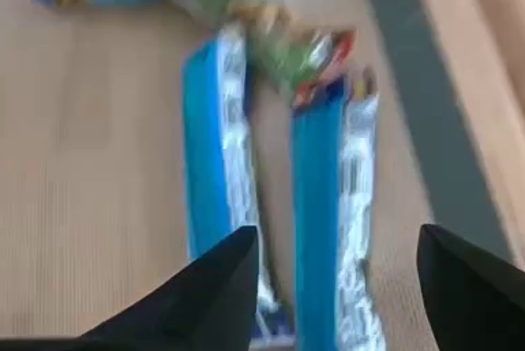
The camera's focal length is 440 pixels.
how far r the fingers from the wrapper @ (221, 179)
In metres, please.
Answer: Approximately 0.073 metres.
